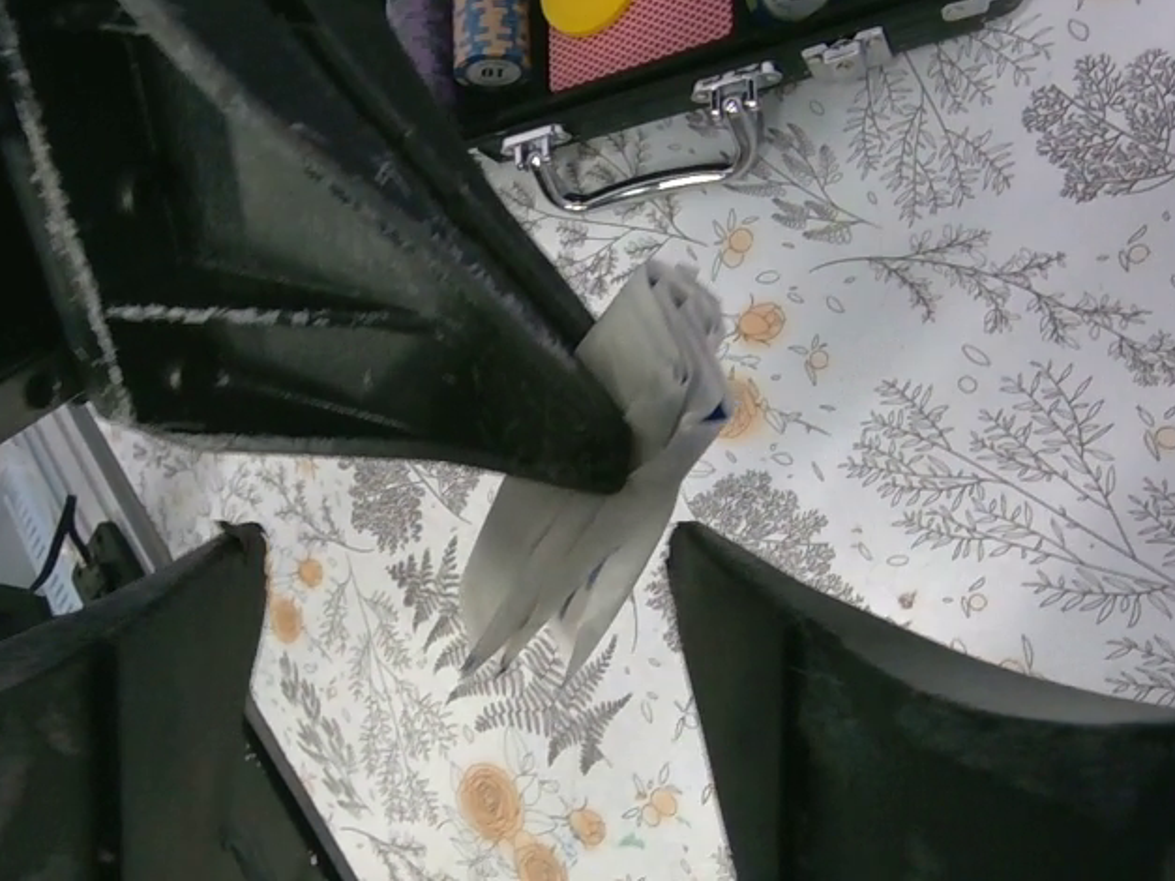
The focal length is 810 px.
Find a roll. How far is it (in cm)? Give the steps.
Position in the image: (478, 47)
Endpoints: (454, 34), (529, 34)
Apparent size = 529 - 454 = 75 px
Actual size: about 3.6 cm
Depth = focal length * actual size / apparent size = 810 * 3.6 / 75 = 38.9 cm
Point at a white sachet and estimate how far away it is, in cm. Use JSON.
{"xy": [566, 542], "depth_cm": 13.3}
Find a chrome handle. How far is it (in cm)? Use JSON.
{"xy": [726, 92], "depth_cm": 33.0}
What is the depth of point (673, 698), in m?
0.371
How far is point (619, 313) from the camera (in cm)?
11.1
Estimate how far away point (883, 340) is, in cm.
32.5
